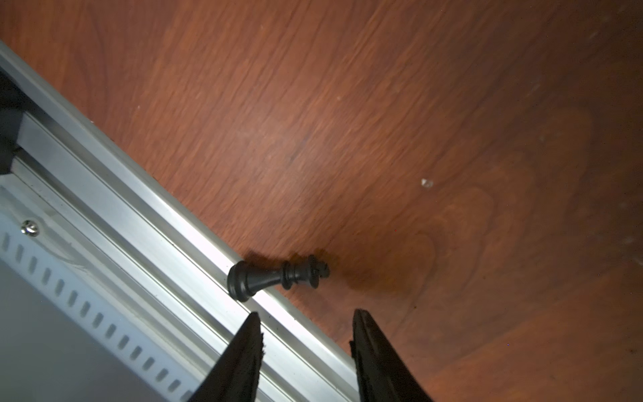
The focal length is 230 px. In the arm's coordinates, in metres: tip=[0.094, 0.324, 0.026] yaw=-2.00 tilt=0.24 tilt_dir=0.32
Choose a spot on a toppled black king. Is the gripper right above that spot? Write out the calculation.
Toppled black king: pixel (275, 276)
Spot straight below the gripper: (321, 294)
Gap right in the picture ~ -0.022 m
Gap up in the picture ~ 0.010 m
Picture right, in the arm's axes = (cos(yaw), sin(yaw)) = (cos(-2.00), sin(-2.00)) = (-0.416, -0.909)
Picture up, in the arm's axes = (-sin(yaw), cos(yaw)) = (0.909, -0.416)
Move = gap right * picture right + gap up * picture up = -0.022 * (-0.416, -0.909) + 0.010 * (0.909, -0.416) = (0.018, 0.016) m
Target = tip + move = (0.094, 0.324) + (0.018, 0.016) = (0.112, 0.340) m
Distance to move = sqrt(0.018**2 + 0.016**2) = 0.024 m
Lined up (within 0.02 m)? 0.024 >= 0.02, so no
